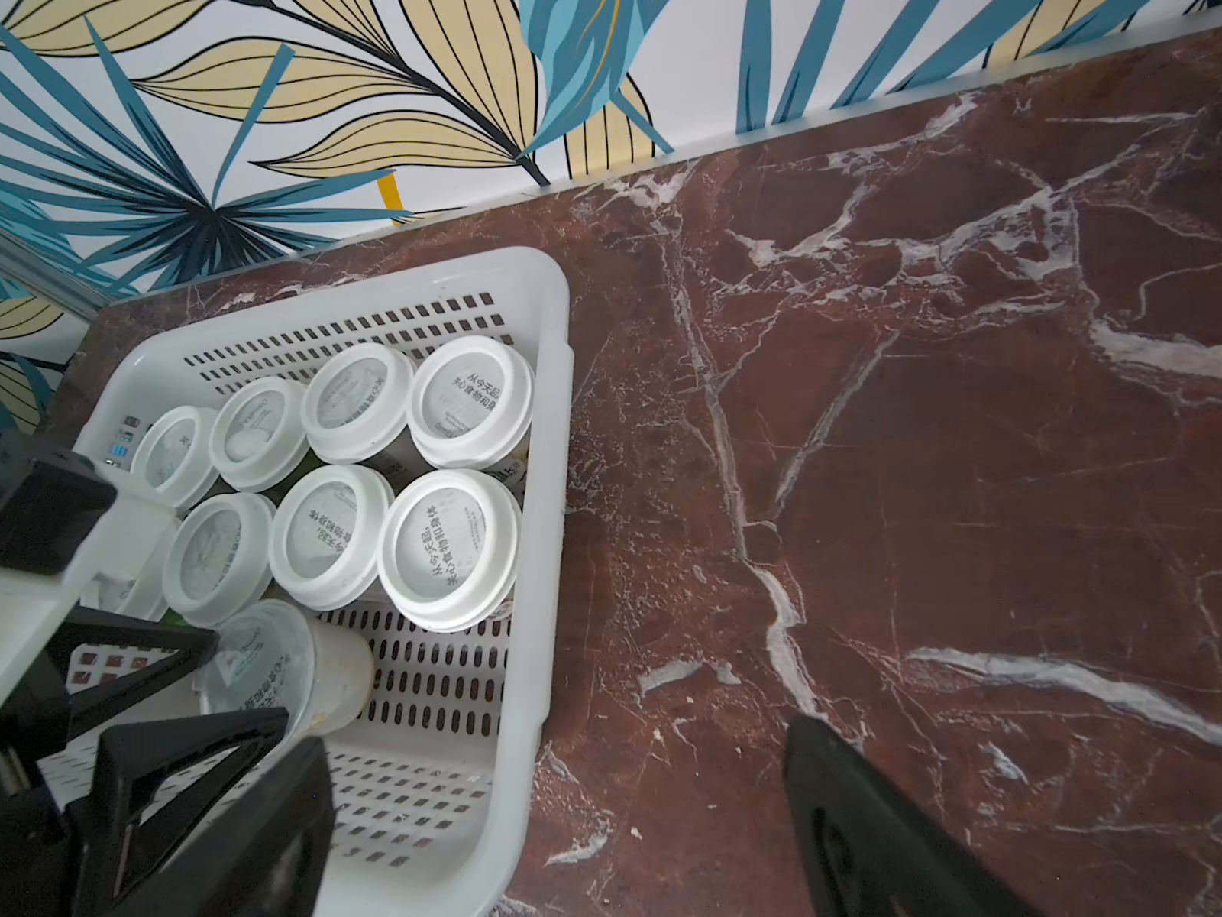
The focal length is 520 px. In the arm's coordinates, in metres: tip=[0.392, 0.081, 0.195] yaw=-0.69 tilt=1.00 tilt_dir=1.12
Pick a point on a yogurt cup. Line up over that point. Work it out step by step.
Yogurt cup: at (450, 533)
Going straight down, the gripper lands at: (692, 748)
Gap right in the image ~ -0.096 m
Gap up in the image ~ 0.084 m
Image right, in the arm's axes = (cos(yaw), sin(yaw)) = (cos(-0.69), sin(-0.69)) = (0.771, -0.637)
Image up, in the arm's axes = (-sin(yaw), cos(yaw)) = (0.637, 0.771)
Move = gap right * image right + gap up * image up = -0.096 * (0.771, -0.637) + 0.084 * (0.637, 0.771) = (-0.021, 0.126) m
New position = tip + move = (0.392, 0.081) + (-0.021, 0.126) = (0.371, 0.207) m
Length of the move = sqrt((-0.021)**2 + 0.126**2) = 0.128 m
Lined up already (within 0.02 m)? 0.128 >= 0.02, so no
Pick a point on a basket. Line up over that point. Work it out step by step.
Basket: at (434, 753)
Going straight down, the gripper lands at: (692, 748)
Gap right in the image ~ -0.136 m
Gap up in the image ~ -0.003 m
Image right, in the arm's axes = (cos(yaw), sin(yaw)) = (cos(-0.69), sin(-0.69)) = (0.771, -0.637)
Image up, in the arm's axes = (-sin(yaw), cos(yaw)) = (0.637, 0.771)
Move = gap right * image right + gap up * image up = -0.136 * (0.771, -0.637) + (-0.003) * (0.637, 0.771) = (-0.107, 0.084) m
New position = tip + move = (0.392, 0.081) + (-0.107, 0.084) = (0.285, 0.165) m
Length of the move = sqrt((-0.107)**2 + 0.084**2) = 0.136 m
Lined up already (within 0.02 m)? 0.136 >= 0.02, so no
